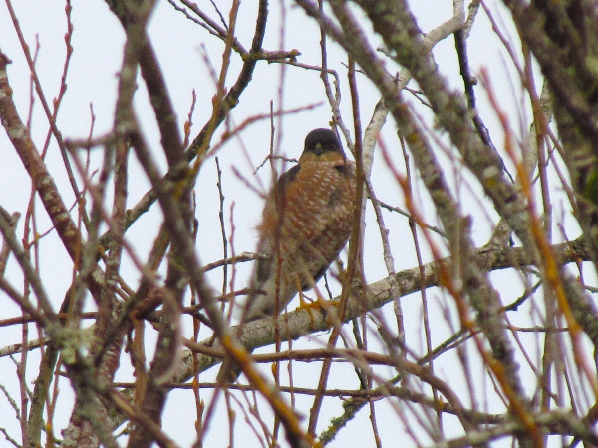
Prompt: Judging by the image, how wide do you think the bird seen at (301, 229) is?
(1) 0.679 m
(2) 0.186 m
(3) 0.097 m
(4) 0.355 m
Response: 3

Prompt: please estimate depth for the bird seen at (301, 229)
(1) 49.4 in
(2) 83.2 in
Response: 1

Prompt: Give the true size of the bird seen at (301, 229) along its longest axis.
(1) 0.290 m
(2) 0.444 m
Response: 1

